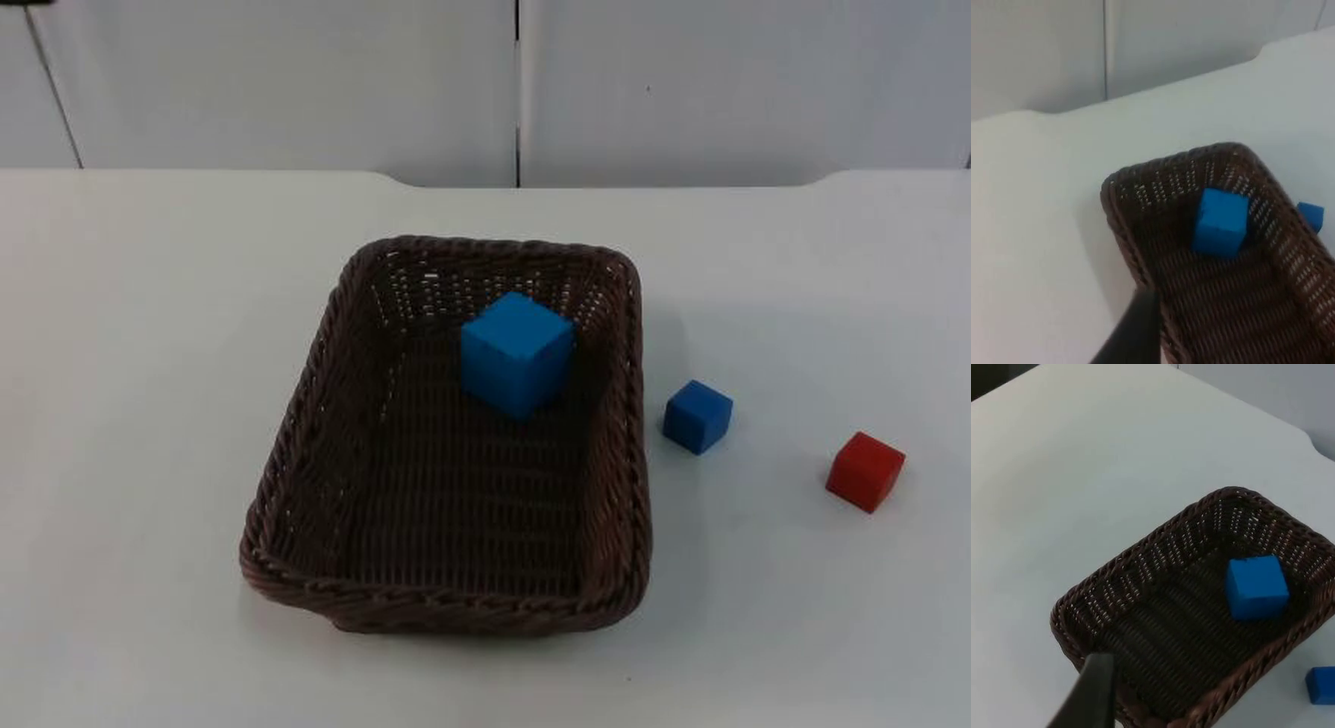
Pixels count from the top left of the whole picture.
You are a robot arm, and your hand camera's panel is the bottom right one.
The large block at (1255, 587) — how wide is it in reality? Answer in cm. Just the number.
6.4
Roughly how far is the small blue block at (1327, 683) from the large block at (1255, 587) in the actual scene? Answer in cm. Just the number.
11.3
